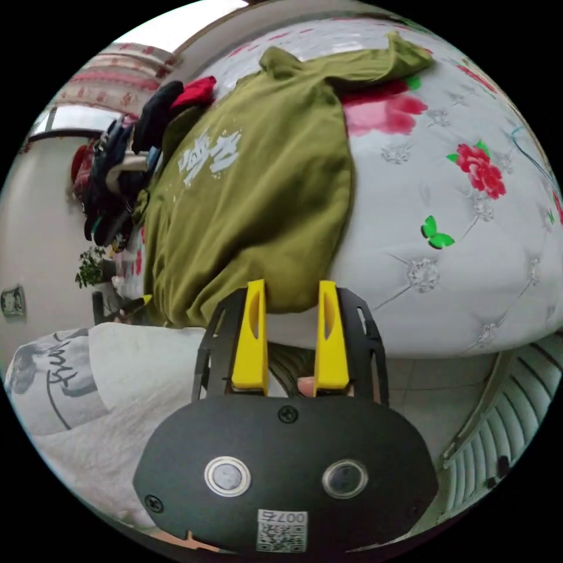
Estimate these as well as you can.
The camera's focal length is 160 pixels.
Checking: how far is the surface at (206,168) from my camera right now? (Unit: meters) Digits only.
0.274
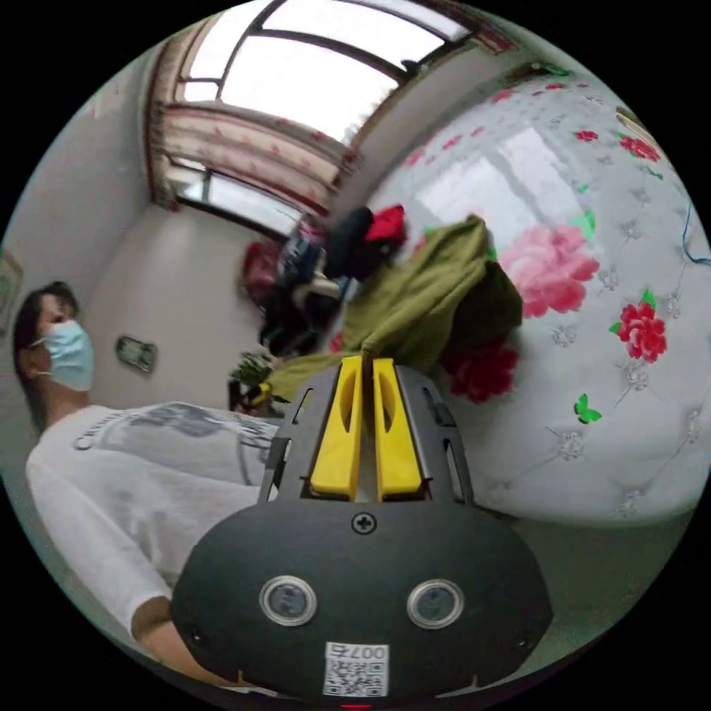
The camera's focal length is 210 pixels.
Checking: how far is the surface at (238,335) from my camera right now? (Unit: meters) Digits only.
2.129
